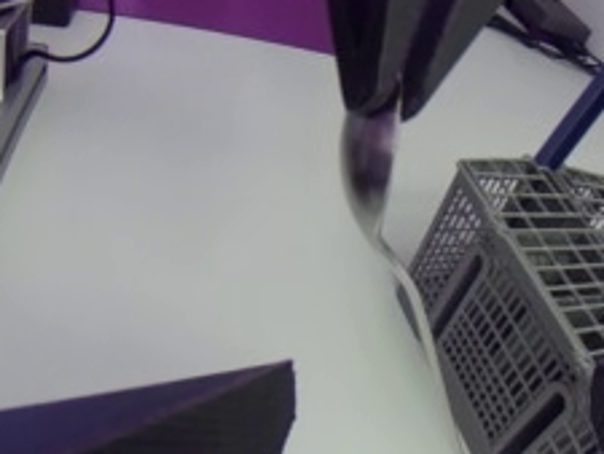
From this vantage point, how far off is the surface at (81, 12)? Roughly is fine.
63 centimetres
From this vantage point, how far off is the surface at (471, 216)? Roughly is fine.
35 centimetres
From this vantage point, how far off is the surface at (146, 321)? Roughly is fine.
36 centimetres
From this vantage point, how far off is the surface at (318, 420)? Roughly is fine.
34 centimetres
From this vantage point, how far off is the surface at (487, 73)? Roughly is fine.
81 centimetres
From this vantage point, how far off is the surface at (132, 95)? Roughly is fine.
54 centimetres
